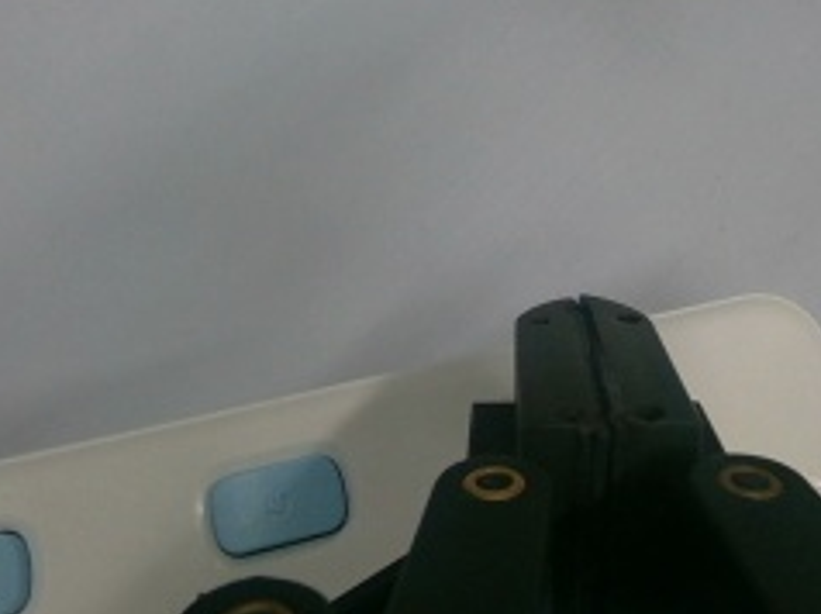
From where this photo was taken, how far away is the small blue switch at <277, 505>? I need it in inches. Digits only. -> 4.1
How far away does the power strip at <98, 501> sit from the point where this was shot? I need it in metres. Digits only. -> 0.103
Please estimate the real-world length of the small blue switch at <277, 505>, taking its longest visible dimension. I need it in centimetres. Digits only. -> 1.9
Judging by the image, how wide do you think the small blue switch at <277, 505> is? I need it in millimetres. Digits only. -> 11
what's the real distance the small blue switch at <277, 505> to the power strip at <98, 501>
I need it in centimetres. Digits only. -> 2.4
